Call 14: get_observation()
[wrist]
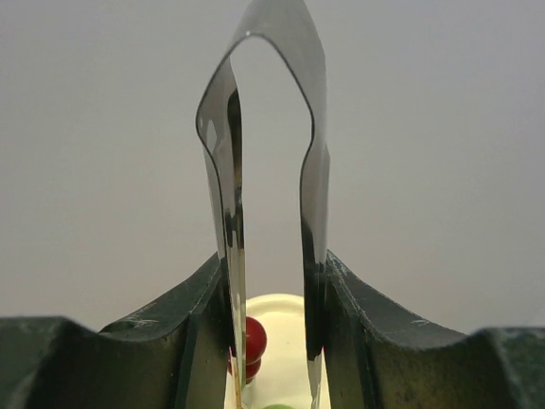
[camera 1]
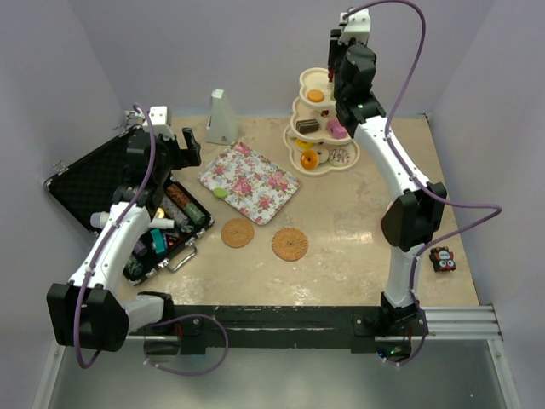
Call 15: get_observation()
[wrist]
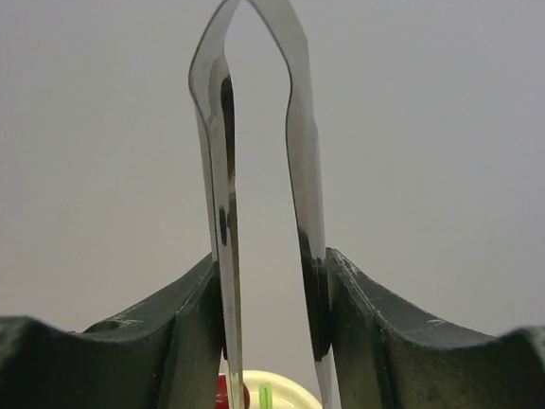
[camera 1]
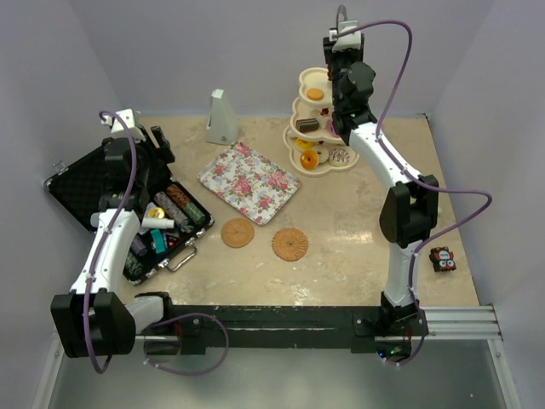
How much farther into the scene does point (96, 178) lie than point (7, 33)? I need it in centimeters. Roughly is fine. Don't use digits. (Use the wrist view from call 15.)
Five centimetres.
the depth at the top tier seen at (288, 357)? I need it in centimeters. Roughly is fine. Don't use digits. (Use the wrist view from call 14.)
Thirty centimetres.
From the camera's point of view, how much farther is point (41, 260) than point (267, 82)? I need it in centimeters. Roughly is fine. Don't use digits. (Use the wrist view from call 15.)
Five centimetres.
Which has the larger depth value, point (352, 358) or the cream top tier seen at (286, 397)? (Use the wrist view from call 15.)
The cream top tier seen at (286, 397).
